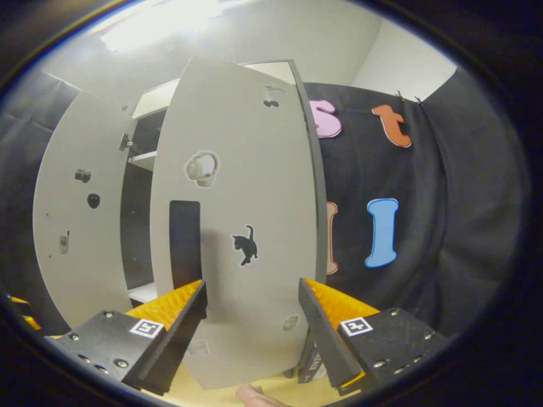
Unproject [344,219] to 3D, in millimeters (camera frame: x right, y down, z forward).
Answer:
(278, 65, 650)

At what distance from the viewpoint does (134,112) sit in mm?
383

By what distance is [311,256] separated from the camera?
0.296 meters

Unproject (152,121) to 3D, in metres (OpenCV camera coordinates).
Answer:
(-0.378, -0.310, 0.441)

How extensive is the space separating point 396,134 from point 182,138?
0.877 m

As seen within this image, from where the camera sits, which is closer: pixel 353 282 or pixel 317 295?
pixel 317 295

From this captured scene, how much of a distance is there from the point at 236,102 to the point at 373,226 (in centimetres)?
66.9

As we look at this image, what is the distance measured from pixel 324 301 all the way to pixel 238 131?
0.856 feet

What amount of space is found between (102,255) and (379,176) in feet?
3.179

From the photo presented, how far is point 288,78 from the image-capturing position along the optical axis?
0.368m

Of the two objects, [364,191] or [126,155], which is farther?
[364,191]

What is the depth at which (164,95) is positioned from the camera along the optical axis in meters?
0.398

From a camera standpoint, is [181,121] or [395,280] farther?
[395,280]

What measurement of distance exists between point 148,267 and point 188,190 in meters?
0.484

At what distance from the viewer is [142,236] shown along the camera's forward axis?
18.19 inches

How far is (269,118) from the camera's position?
0.939 feet

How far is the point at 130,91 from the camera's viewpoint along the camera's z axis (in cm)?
33.2

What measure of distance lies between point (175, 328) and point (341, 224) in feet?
2.180

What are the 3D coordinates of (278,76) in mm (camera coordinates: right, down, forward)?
(30, -390, 376)

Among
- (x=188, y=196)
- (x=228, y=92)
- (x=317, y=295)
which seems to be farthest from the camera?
(x=228, y=92)

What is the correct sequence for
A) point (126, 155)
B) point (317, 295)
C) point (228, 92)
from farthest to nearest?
point (126, 155) > point (228, 92) > point (317, 295)

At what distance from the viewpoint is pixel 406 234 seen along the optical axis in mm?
618

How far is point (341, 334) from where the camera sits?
0.063 m
